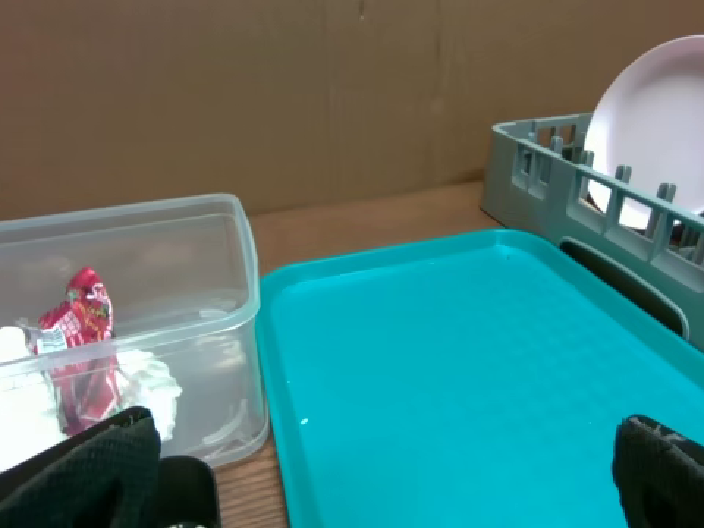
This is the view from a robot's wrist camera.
**Question:** farther from camera: the point at <659, 241> than the point at <253, 153>?
**Answer:** no

**Question:** Distance between the point at <134, 273> and the point at <591, 411> please
Give it in centimetres.
**Answer:** 36

**Question:** what's the real distance the point at <319, 477> to the point at <270, 361>
Give it in centimetres.
**Answer:** 11

**Question:** Estimate how far the point at <253, 153> lies from the point at <659, 241> in the physical scene. Give it in centimetres.
**Answer:** 44

